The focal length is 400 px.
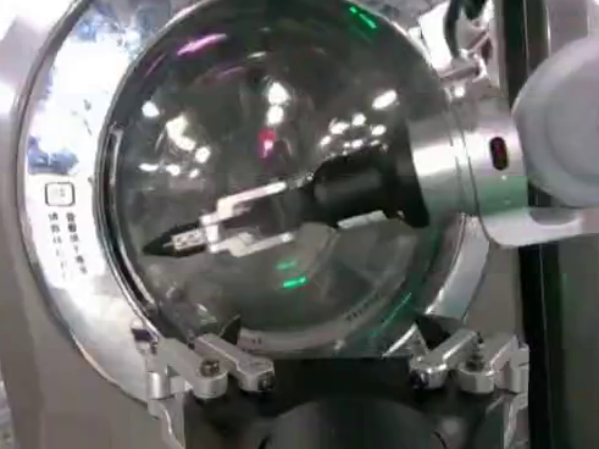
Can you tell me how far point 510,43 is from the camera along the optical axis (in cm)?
53.8

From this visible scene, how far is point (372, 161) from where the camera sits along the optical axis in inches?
9.83

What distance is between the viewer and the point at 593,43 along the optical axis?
0.648 ft

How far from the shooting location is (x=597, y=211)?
223mm

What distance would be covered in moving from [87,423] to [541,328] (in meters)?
0.611

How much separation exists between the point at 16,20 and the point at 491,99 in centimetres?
49.8

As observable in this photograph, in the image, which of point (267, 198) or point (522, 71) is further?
point (522, 71)

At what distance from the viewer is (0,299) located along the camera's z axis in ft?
1.659

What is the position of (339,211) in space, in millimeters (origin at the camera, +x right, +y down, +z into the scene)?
(27, -9, 271)

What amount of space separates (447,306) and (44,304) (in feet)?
1.613

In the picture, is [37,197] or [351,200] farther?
[37,197]

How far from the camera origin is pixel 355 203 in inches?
10.27

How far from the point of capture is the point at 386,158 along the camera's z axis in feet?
0.807

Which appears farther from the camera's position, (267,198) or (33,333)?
(33,333)

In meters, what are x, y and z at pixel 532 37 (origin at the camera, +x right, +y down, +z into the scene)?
(0.312, -0.251, 0.527)

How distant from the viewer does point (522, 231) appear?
0.238 meters

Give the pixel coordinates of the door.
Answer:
(277, 134)

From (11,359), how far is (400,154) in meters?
0.532
